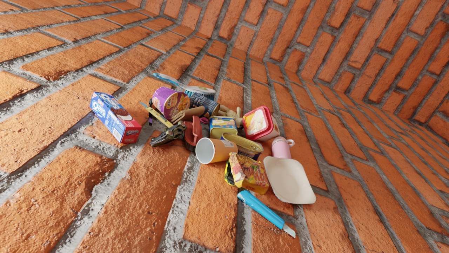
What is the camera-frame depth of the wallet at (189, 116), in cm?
111.6
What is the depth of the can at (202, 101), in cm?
125.4
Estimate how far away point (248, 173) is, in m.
0.908
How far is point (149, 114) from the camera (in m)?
1.107
